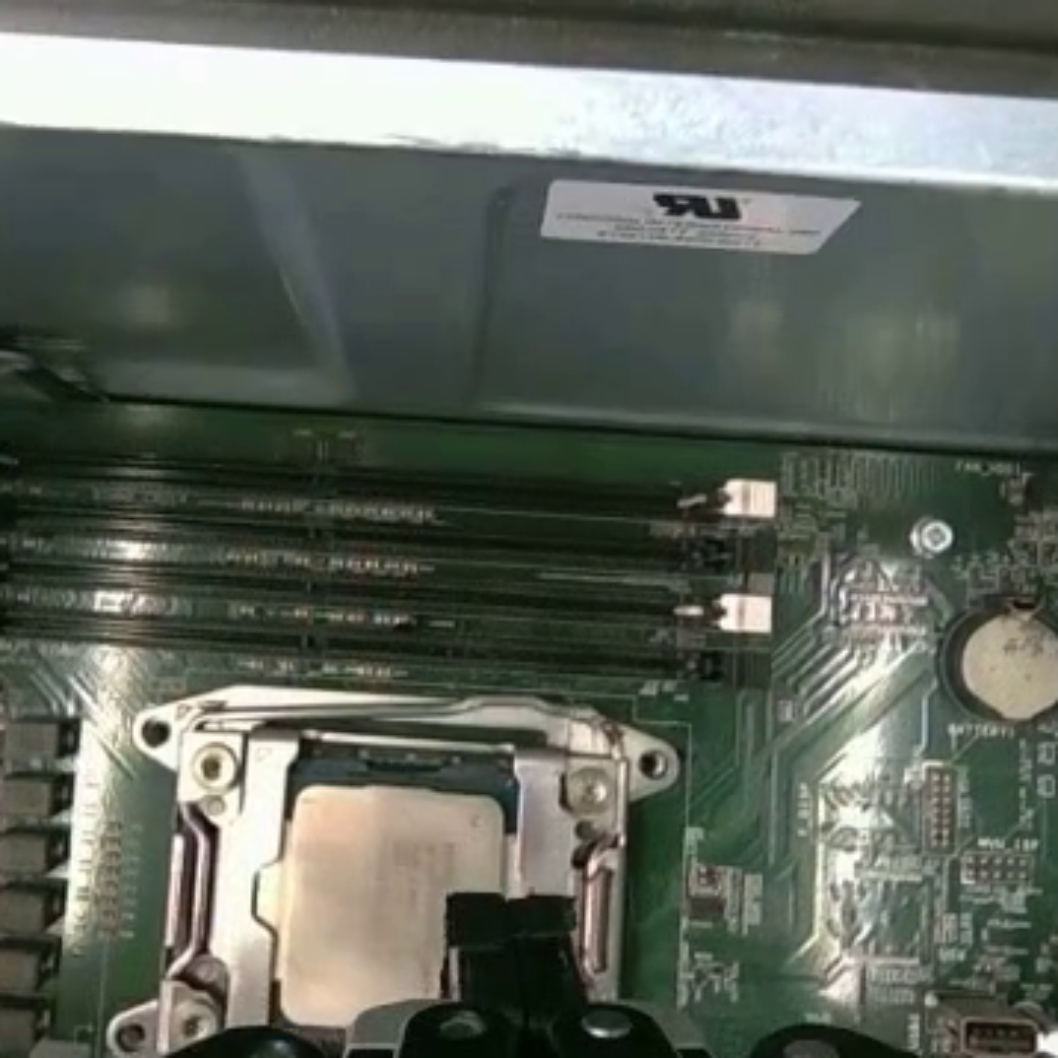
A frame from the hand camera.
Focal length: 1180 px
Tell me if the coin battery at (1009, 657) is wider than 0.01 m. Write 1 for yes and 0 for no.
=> 1
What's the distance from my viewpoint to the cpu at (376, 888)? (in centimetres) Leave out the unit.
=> 21.1
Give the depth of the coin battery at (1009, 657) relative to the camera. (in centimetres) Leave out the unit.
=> 21.8
